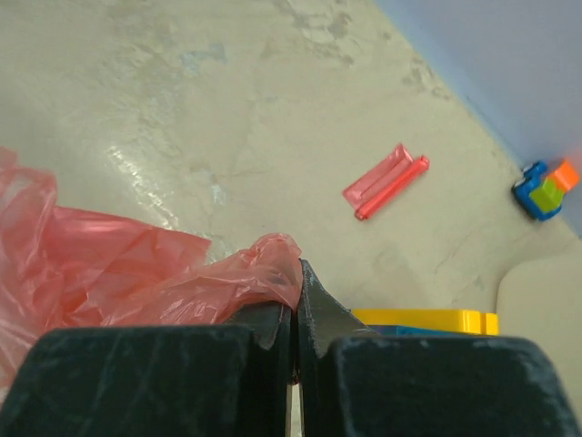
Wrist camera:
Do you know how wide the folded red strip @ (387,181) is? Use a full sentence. Side to side, the width of the folded red strip @ (387,181) is about 4.2 cm.
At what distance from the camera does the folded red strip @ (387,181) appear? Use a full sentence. In camera coordinates, the folded red strip @ (387,181) has a depth of 43.4 cm.
